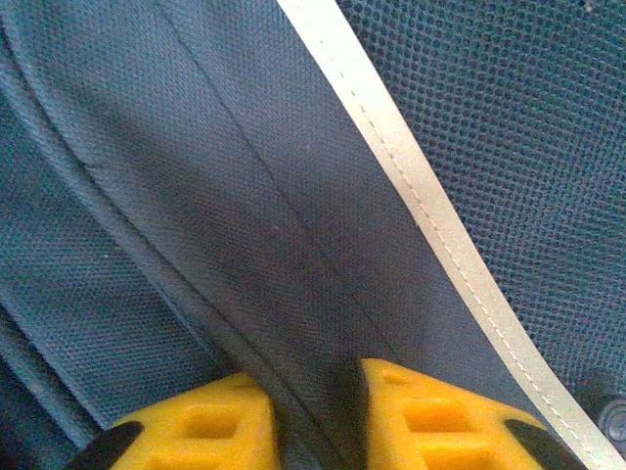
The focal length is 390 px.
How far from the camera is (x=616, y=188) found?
8.9 cm

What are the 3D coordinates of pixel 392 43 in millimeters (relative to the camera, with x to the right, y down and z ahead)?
(16, -40, 79)

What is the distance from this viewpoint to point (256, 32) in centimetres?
7.7

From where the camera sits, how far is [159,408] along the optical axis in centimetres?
6.8

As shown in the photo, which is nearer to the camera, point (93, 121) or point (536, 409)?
point (93, 121)

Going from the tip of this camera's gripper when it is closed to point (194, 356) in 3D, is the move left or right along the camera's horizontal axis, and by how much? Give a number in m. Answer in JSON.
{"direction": "left", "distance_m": 0.028}

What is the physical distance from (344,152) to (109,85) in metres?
0.05

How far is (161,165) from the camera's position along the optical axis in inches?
2.99

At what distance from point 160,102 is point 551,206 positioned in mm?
88

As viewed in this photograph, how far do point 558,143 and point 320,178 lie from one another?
5.8 cm

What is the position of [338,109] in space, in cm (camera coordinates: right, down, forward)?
(0.5, -2.6, 7.9)

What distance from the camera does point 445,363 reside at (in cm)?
9.2

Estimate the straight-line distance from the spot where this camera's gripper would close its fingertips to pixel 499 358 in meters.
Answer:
0.04

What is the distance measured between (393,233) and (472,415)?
38 mm

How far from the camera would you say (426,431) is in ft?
0.23

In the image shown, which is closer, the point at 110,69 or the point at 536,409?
the point at 110,69

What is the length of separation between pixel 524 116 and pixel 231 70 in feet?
0.22

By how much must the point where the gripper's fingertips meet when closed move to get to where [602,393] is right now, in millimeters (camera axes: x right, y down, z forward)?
(71, 4, 4)

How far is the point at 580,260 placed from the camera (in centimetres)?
9.0

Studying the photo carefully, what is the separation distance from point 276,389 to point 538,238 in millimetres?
67

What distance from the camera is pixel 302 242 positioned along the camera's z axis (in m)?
0.08

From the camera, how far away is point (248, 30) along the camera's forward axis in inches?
3.02

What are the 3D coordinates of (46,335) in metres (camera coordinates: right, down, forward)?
(-0.052, 0.019, 0.075)
